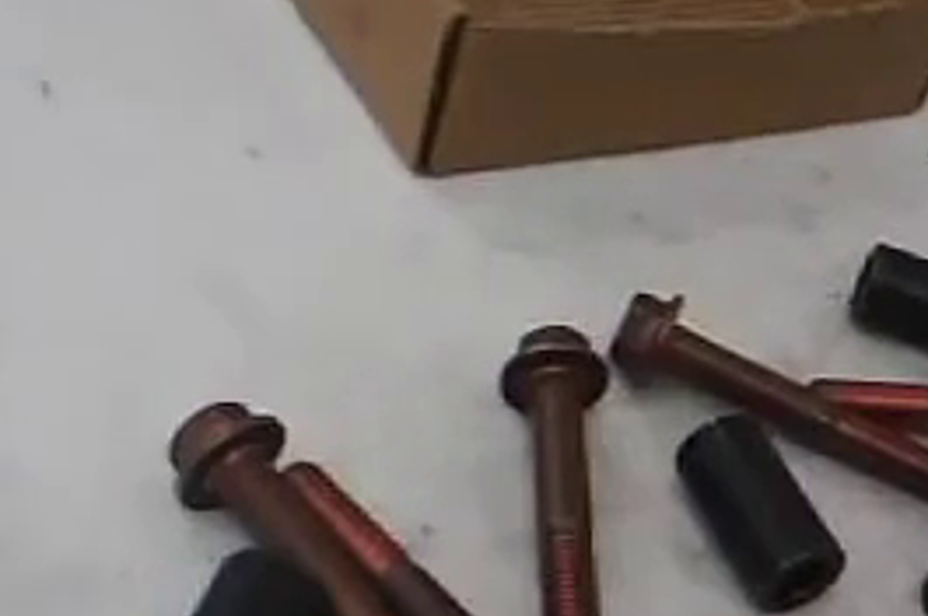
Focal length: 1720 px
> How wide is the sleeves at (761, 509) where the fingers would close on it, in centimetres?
1.8 centimetres
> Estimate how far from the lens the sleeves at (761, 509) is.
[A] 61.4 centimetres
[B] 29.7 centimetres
B
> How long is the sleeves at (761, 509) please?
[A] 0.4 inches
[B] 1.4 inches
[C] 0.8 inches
B
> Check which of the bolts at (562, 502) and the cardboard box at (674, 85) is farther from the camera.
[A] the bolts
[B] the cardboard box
B
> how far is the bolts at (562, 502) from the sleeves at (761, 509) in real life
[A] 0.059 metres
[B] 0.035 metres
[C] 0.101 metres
B
